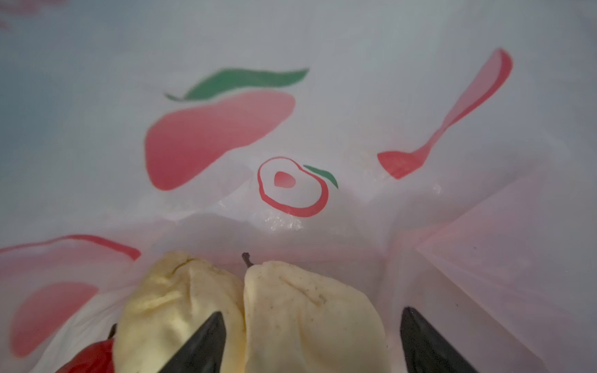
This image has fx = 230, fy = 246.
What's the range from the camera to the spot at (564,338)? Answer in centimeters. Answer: 11.4 centimeters
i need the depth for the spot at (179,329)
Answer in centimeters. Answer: 11.0 centimeters
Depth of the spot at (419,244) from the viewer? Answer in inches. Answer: 5.8 inches
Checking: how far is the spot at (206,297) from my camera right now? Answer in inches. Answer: 4.7 inches
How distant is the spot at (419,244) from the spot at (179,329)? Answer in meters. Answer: 0.142 meters
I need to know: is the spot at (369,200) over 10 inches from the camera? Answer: no
